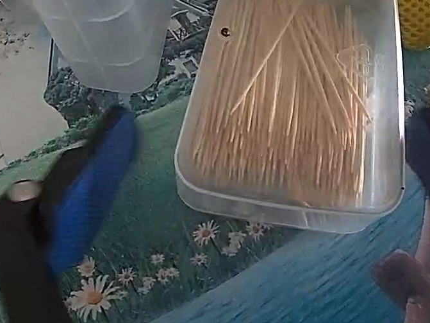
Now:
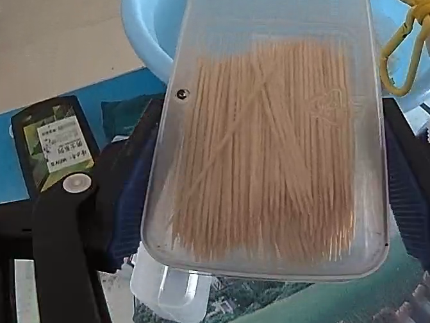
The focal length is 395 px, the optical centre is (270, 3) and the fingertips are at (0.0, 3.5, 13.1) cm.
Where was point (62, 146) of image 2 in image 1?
out of view
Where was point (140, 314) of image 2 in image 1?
[56, 88]
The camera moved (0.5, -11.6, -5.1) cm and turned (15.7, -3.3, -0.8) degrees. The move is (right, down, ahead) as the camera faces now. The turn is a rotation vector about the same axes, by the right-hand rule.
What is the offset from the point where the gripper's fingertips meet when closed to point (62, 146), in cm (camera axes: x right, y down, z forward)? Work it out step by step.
Same point in image 1: out of view, so can't triangulate
Depth ≈ 22.9 cm
Right of the camera ≈ -14.1 cm
Down from the camera ≈ 9.7 cm
Offset = (right, down, depth) - fingertips = (-14.1, 9.7, 22.9) - (0.0, 3.5, 13.1) = (-14.1, 6.2, 9.8) cm
If I closed now, would that point be between the fingertips? no
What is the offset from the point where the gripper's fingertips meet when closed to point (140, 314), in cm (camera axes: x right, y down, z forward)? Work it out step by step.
Same point in image 1: (56, 88)
Lens distortion: too large to triangulate
Depth ≈ 16.5 cm
Right of the camera ≈ -7.4 cm
Down from the camera ≈ 17.8 cm
Offset = (right, down, depth) - fingertips = (-7.4, 17.8, 16.5) - (0.0, 3.5, 13.1) = (-7.4, 14.3, 3.4) cm
If I closed now, would that point be between the fingertips? no
